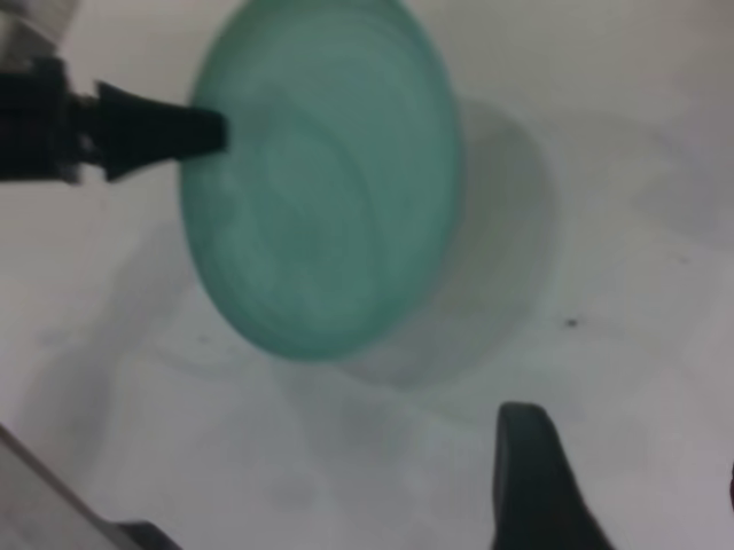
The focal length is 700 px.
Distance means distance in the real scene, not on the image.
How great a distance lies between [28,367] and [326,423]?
35.2 cm

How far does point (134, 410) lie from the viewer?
0.559 meters

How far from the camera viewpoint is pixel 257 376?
501 mm

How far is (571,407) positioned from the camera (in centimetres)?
37.2

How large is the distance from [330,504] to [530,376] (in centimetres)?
14.9

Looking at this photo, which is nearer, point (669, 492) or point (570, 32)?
point (669, 492)

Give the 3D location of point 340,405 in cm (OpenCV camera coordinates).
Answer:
(-1.4, 8.1, 45.4)

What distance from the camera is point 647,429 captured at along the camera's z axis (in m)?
0.349

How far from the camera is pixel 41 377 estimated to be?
25.22 inches

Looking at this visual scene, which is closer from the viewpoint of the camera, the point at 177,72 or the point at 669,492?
the point at 669,492

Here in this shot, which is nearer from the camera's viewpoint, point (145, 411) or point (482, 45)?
point (482, 45)

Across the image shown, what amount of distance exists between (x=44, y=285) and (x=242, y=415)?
30.7 cm

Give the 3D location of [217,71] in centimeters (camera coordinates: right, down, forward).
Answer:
(-8.4, -12.2, 41.0)

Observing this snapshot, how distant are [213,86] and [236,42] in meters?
0.029

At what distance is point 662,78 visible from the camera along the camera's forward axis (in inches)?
15.79

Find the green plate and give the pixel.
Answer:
(326, 195)

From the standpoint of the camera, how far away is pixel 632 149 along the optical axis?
1.306 ft

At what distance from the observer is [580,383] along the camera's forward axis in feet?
1.225
